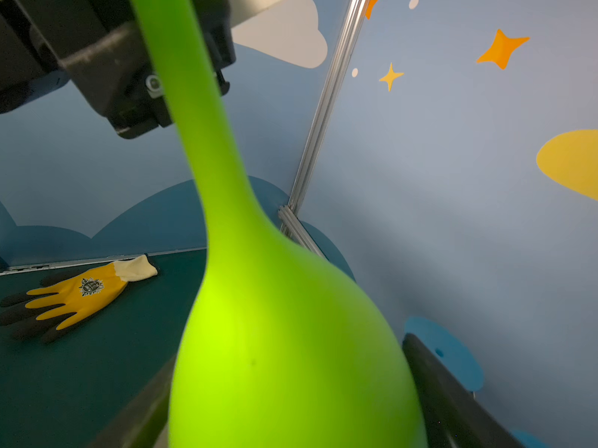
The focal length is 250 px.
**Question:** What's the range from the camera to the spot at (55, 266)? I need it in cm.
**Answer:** 59.9 cm

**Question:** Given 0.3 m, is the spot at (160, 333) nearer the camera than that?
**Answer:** no

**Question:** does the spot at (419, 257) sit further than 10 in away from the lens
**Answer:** yes

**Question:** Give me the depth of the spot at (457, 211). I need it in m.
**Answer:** 0.469 m

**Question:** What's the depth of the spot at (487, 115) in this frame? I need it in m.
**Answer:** 0.418 m

